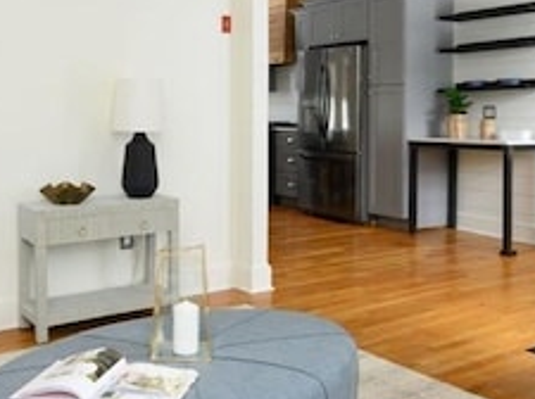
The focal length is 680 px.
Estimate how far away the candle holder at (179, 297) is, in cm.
196.6
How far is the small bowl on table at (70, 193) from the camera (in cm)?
355.1
